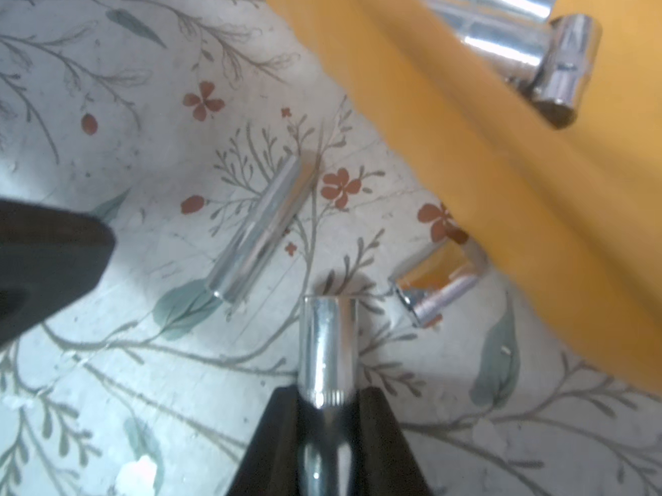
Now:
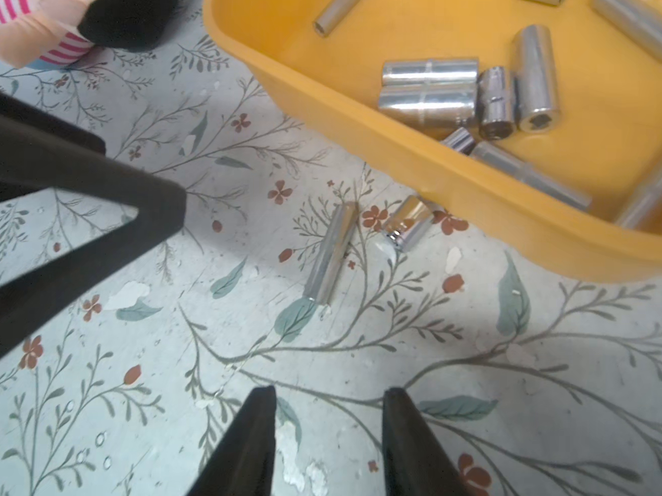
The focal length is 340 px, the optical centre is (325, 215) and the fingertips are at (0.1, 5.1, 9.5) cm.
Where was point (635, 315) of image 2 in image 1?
[640, 417]
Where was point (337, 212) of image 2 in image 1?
[288, 163]
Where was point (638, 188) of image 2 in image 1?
out of view
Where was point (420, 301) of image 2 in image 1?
[377, 329]
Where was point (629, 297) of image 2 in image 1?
[639, 394]
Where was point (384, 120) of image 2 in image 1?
[447, 35]
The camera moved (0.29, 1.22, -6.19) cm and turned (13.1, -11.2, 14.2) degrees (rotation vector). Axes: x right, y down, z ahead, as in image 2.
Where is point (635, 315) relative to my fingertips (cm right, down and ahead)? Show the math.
In image 1: (640, 417)
Lens distortion: small
Without the rotation = (640, 417) rotated by (-13.1, 11.2, -14.2) degrees = (960, 481)
Shift in x = 960 − 635 = 325 px
Pixels from centre = 960 − 325 = 635 px
Depth = (focal length × move right − pixels from centre × move ahead) ÷ shift = (340 × 0.29 − 635 × (-6.19)) ÷ 325 = (98.6 − (-3930.65)) ÷ 325 = 4029.25 ÷ 325 = 12.4 cm
Right of the camera ≈ 11.4 cm
Down from the camera ≈ 3.4 cm
From the fingertips = (right, down, depth) − fingertips = (11.4, 3.4, 12.4) − (0.1, 5.1, 9.5) = (11.3, -1.7, 2.9) cm
Would the fingertips close on that exact spot? no
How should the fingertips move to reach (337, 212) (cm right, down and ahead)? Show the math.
In image 1: (288, 163)
Lens distortion: small, but non-square pixels can throw off triangulation
Depth by eye ≈ 17.3 cm
Right of the camera = (x − centre x) × depth ÷ focal length = (337 − 325) × 17.3 ÷ 340 = 0.6 cm
Down from the camera = (y − centre y) × depth ÷ focal length = (212 − 215) × 17.3 ÷ 340 = -0.2 cm
From the fingertips = (right, down, depth) − fingertips = (0.6, -0.2, 17.3) − (0.1, 5.1, 9.5) = (0.5, -5.3, 7.8) cm
Would the fingertips close on that exact spot? no
